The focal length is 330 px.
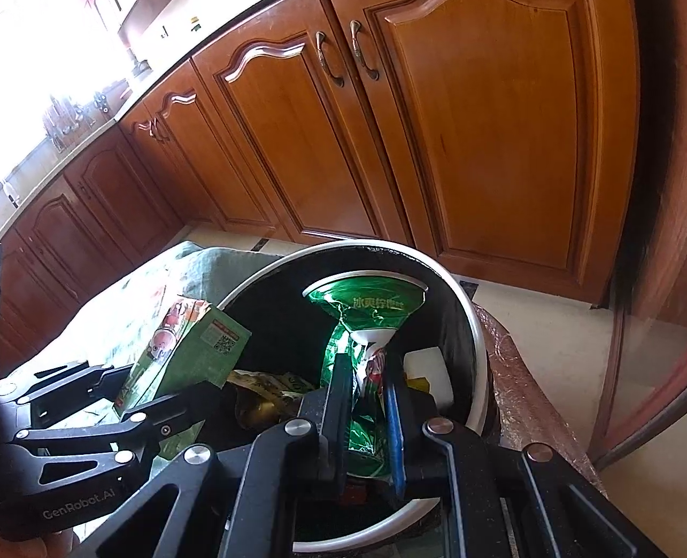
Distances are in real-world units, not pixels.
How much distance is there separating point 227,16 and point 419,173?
0.53 m

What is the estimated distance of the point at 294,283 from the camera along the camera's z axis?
25.0 centimetres

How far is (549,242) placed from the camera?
53.6cm

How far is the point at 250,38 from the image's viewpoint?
0.52 m

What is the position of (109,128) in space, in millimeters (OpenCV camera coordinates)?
(-1112, -697, 1141)

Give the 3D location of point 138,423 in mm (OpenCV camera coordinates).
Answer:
(-77, 53, 96)

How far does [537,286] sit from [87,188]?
1747 millimetres

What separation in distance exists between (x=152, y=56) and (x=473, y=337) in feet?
5.64

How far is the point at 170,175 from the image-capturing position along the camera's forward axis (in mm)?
1229

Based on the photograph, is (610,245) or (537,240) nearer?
(610,245)

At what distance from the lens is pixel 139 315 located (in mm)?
331

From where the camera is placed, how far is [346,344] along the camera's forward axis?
0.13 meters

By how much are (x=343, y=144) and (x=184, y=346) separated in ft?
1.94

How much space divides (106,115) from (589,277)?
223.0 cm

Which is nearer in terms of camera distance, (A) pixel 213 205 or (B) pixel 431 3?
(B) pixel 431 3

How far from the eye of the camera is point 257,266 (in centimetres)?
40.2

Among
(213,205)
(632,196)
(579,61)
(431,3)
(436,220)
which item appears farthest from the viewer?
(213,205)

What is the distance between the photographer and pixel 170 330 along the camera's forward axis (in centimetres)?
15.1

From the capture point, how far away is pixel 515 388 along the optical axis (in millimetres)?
392

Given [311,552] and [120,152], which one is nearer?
[311,552]

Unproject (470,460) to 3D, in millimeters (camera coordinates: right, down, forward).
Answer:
(30, 43, 66)

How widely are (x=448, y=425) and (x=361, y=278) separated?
0.08 m

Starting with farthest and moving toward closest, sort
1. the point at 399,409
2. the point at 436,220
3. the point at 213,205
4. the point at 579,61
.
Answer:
the point at 213,205, the point at 436,220, the point at 579,61, the point at 399,409
